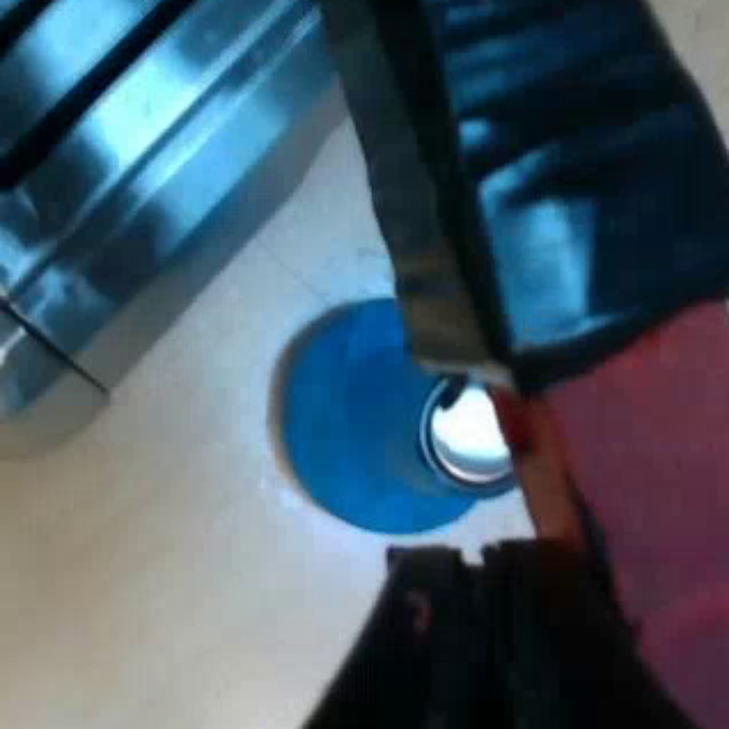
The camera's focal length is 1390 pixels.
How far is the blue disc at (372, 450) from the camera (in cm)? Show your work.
Physical span ≈ 4.9 cm
Edges: (327, 315), (400, 533)
Span in the image = sqrt((400 - 327)^2 + (533 - 315)^2) = 230 px
Depth = focal length * physical span / span in the image = 1390 * 4.9 / 230 = 29.6 cm
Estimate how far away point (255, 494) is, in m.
0.296
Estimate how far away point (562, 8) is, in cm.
11.1
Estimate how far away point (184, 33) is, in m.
0.239
